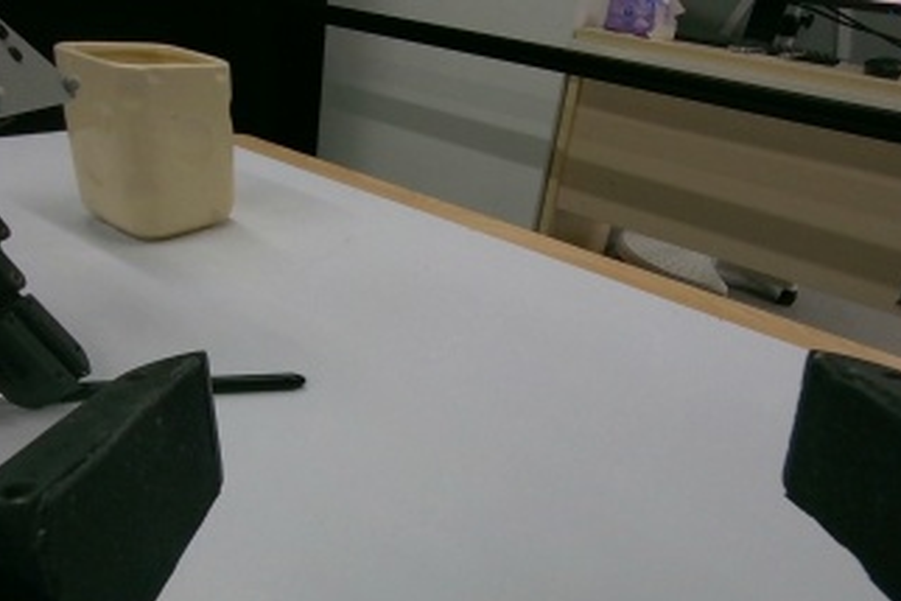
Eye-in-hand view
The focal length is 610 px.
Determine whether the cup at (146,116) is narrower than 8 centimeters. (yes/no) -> No
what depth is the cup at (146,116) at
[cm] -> 36.0 centimeters
